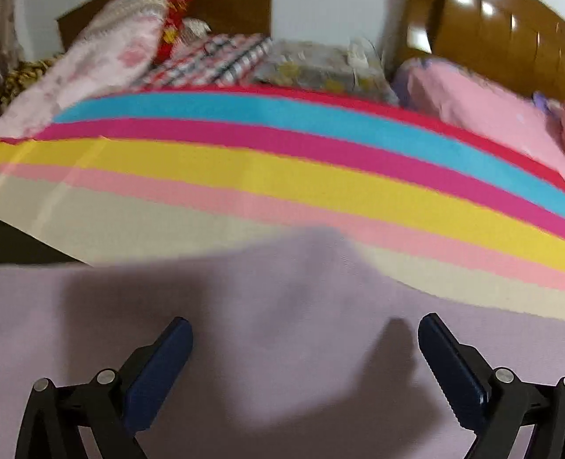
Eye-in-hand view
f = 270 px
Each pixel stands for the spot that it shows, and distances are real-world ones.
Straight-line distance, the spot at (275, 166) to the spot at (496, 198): 0.210 meters.
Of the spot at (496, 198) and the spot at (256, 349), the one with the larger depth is the spot at (496, 198).
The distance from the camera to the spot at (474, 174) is 0.219 meters.
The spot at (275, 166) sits 0.207 meters from the camera.
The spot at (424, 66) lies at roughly 0.773 meters from the camera.
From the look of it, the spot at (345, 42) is 1.068 meters from the camera.
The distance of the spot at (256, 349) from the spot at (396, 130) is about 0.248 meters.
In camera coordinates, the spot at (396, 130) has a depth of 0.253 meters.
